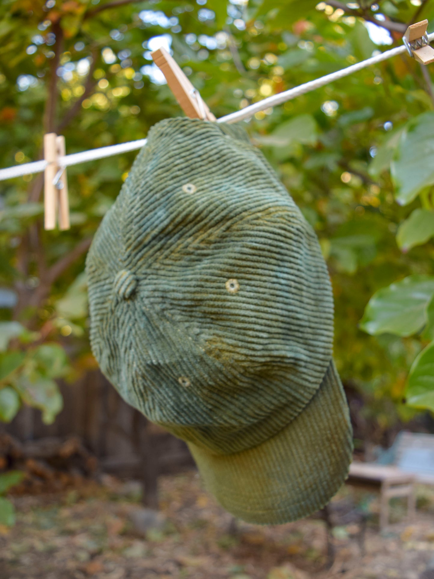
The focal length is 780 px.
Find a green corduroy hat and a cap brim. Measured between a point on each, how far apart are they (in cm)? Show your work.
Green corduroy hat: at (222, 321), depth ≈ 47.2 cm
Cap brim: at (287, 463), depth ≈ 51.5 cm
Difference in the image plane ≈ 10.5 cm
Depth difference = 51.5 - 47.2 = 4.3 cm
Total distance = √(difference in the image plane² + depth difference²) = √(10.5² + 4.3²) = 11.3 cm
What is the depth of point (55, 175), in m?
0.557
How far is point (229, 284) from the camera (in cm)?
47.1
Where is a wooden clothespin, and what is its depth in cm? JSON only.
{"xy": [55, 183], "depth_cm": 55.7}
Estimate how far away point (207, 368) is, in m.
0.472
